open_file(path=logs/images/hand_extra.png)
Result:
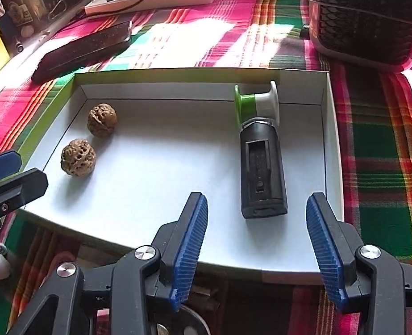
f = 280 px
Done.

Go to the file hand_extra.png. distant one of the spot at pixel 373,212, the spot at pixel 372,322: The spot at pixel 373,212.
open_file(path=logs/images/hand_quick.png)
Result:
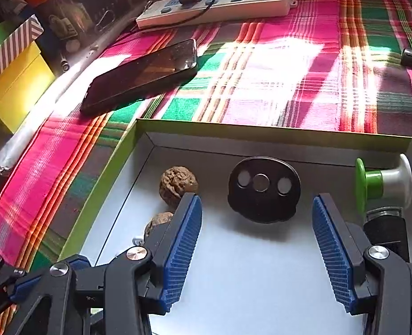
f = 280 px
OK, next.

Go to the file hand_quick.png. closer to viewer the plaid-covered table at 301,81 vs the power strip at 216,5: The plaid-covered table.
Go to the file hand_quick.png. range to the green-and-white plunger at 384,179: 128 mm.
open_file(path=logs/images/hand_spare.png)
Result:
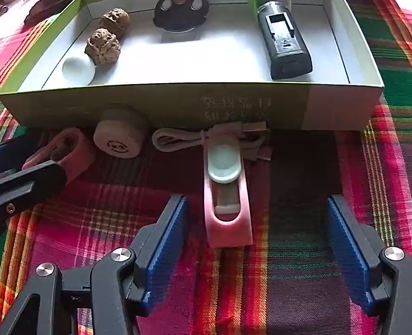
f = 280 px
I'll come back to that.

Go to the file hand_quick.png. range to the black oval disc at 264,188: 161 mm.
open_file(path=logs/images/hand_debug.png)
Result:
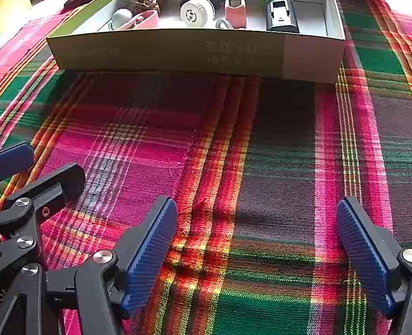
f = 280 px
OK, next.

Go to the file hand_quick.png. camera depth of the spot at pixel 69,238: 172 mm.
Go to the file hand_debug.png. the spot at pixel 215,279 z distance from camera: 109 mm.
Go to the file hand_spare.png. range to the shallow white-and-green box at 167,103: 132 mm.
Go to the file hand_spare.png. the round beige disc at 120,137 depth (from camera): 132 mm.
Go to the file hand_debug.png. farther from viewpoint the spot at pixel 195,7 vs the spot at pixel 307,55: The spot at pixel 195,7.
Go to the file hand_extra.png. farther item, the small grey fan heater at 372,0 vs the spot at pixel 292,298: The small grey fan heater at 372,0.
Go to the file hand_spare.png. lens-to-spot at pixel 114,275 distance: 74 mm.
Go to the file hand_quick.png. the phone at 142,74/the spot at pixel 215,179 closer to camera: The spot at pixel 215,179.
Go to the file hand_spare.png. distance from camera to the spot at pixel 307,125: 133 mm.
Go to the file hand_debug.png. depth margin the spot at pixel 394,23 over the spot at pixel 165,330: 106 mm.
